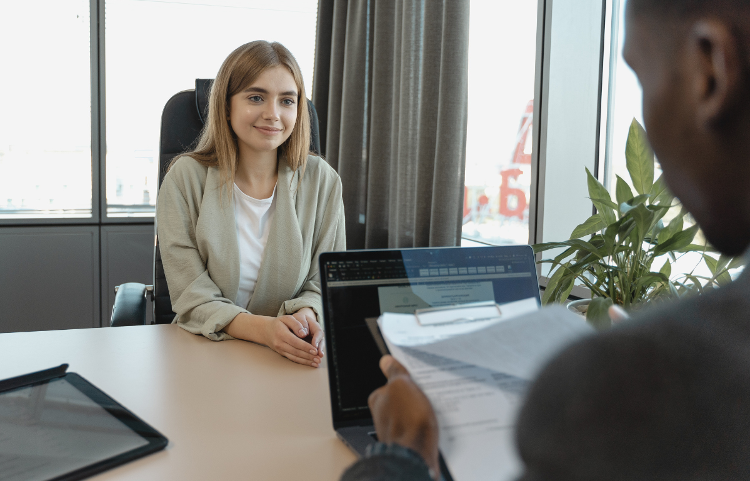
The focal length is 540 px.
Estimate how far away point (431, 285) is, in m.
0.76
